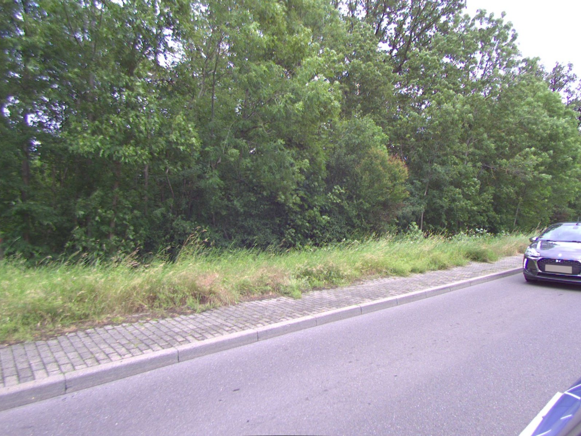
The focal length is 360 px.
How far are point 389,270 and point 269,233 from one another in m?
5.70

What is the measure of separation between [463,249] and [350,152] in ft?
22.1

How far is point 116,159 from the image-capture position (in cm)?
905

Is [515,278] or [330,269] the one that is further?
[515,278]

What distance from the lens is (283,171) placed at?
36.1ft

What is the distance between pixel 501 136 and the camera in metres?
22.0

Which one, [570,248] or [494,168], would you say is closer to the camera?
[570,248]

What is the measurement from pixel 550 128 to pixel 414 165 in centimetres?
878

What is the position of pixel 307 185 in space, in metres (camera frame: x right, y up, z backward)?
(0.67, 1.21, -13.99)

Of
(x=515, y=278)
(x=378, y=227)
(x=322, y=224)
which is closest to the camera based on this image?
(x=515, y=278)

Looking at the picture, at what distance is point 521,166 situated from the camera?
69.8ft

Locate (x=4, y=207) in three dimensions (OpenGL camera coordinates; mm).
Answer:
(-7901, 288, -9855)

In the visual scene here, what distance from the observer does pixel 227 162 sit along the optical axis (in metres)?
12.5

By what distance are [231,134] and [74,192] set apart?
5469 millimetres

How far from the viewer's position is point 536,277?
8.53 metres

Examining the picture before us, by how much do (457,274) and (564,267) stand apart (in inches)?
84.9

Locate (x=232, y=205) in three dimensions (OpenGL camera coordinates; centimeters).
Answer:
(-189, 40, -1186)

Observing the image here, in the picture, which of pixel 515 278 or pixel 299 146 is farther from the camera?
pixel 299 146

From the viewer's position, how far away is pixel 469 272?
928 cm

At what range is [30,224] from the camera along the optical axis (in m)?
10.6

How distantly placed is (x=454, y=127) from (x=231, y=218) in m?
13.5

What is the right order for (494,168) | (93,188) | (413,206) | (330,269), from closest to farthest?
1. (330,269)
2. (93,188)
3. (413,206)
4. (494,168)

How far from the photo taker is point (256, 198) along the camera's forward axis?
12325mm
